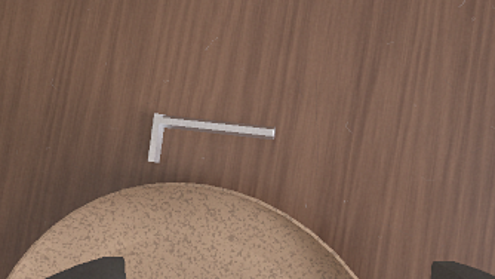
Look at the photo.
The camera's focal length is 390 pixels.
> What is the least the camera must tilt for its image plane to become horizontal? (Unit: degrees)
13
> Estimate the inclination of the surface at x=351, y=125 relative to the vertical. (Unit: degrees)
90
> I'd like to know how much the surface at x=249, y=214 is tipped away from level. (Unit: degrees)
27
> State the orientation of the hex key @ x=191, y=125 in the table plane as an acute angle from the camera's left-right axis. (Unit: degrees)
7
